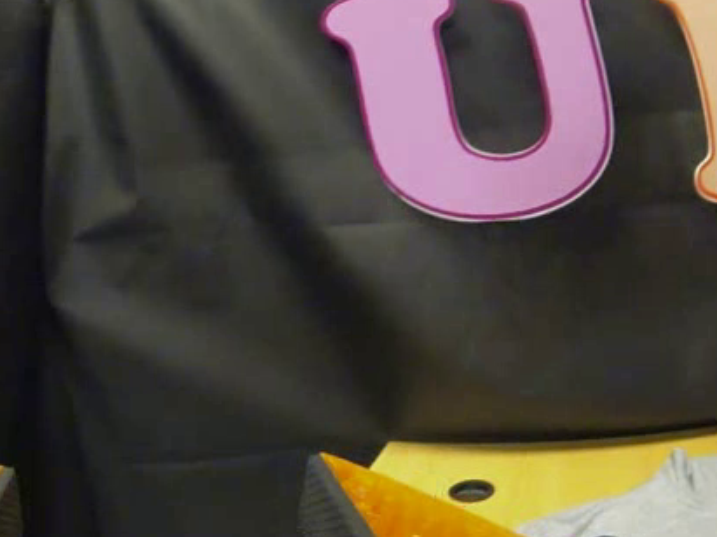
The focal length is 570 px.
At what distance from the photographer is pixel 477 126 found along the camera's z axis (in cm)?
61.2

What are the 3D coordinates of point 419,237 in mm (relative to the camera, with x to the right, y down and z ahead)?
(73, -39, 658)

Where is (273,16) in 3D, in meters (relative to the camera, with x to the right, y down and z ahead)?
(-0.086, -0.352, 0.623)

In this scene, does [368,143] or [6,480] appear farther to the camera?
[368,143]

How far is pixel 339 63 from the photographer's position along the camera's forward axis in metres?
0.628

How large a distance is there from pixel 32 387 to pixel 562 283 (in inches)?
25.76

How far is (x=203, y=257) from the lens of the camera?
0.673 metres

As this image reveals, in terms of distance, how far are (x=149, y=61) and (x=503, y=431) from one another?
2.332ft

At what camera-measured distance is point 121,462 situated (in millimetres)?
687

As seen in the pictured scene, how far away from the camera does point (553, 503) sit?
538 millimetres

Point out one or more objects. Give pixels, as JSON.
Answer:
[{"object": "sweatshirt", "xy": [698, 525]}]

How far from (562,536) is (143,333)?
22.09 inches

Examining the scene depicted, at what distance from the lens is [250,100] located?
0.637 metres

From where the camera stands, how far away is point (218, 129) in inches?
25.61

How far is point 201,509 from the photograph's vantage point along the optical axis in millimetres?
701

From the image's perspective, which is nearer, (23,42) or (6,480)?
(6,480)

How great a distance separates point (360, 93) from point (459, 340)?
0.352 meters
